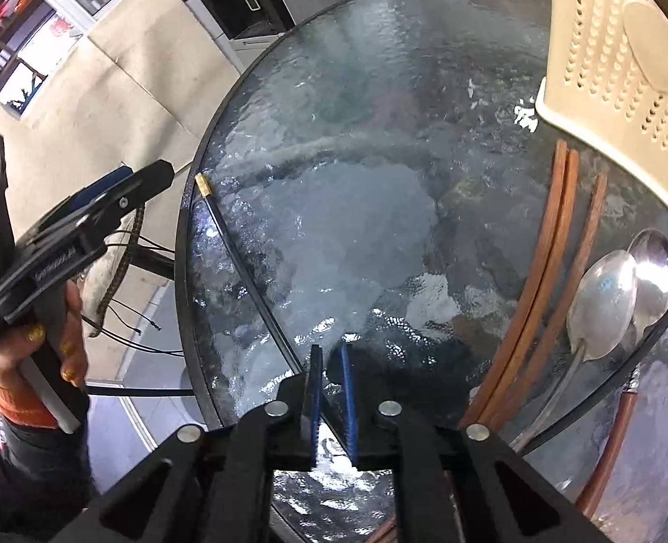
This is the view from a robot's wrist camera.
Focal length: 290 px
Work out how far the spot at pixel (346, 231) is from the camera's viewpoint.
approx. 15.7cm

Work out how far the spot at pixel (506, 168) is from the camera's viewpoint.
approx. 13.7cm

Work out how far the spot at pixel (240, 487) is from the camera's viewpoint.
approx. 4.8cm

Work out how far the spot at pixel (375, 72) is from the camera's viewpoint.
approx. 19.7cm

